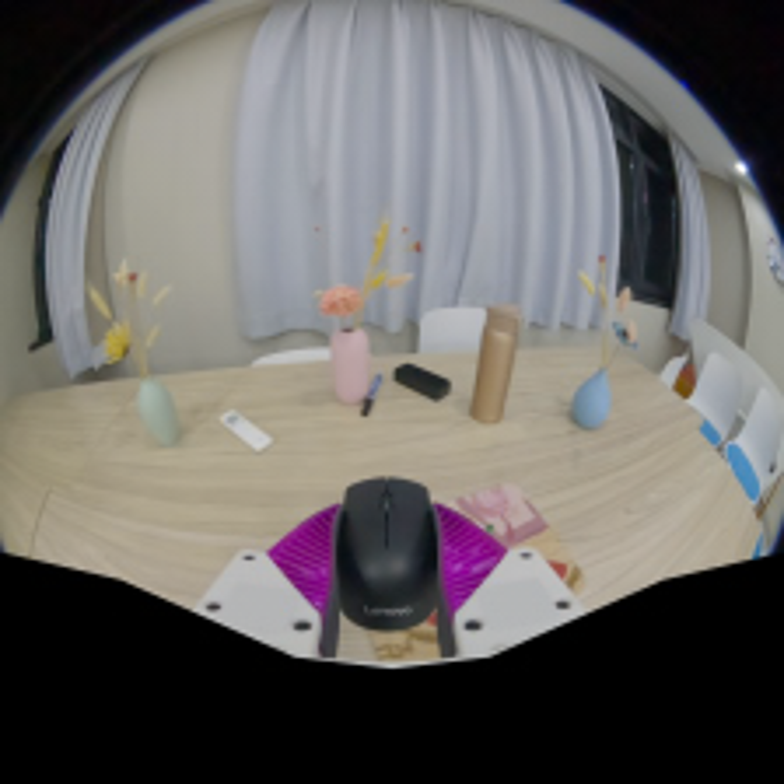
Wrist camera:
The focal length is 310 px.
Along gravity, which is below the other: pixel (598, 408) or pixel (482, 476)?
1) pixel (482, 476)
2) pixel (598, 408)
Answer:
1) pixel (482, 476)
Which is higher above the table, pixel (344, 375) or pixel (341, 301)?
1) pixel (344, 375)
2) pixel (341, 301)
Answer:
2) pixel (341, 301)
